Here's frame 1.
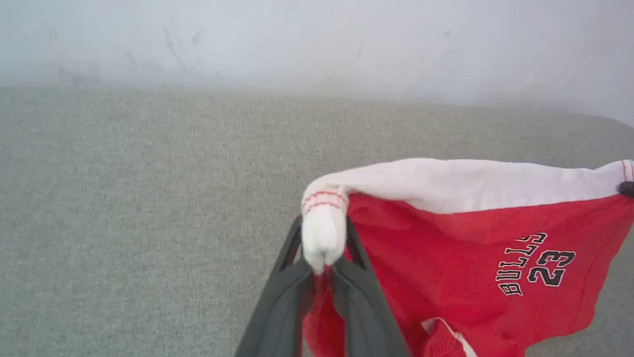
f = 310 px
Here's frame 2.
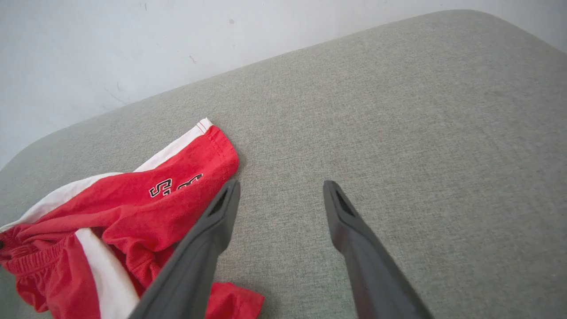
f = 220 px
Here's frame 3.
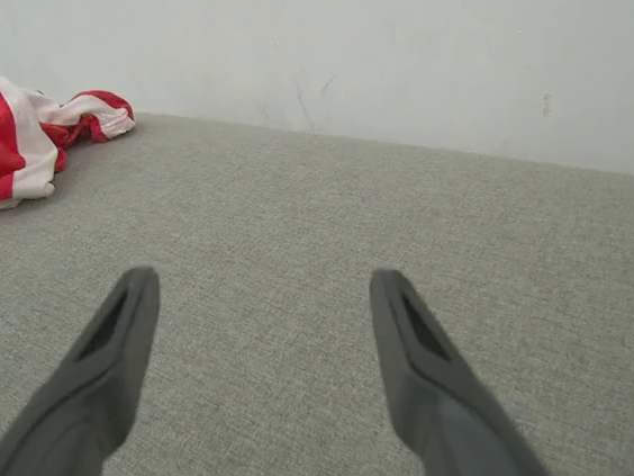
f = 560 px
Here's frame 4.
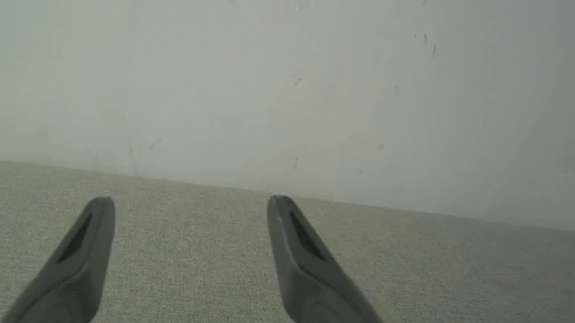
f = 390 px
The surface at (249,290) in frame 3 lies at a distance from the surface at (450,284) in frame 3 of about 10 centimeters.
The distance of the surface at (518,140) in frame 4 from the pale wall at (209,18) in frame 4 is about 52 centimeters.
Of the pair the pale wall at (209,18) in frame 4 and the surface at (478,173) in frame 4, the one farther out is the surface at (478,173) in frame 4.
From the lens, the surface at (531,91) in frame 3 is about 53 centimeters away.
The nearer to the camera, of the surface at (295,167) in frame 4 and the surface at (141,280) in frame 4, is the surface at (141,280) in frame 4.
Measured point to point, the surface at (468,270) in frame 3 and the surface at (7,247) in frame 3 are 30 centimeters apart.
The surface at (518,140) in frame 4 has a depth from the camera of 70 centimeters.
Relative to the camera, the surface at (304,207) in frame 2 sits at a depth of 18 centimeters.
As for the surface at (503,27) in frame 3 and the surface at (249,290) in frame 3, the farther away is the surface at (503,27) in frame 3.
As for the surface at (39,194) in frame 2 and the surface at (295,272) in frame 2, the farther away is the surface at (39,194) in frame 2.
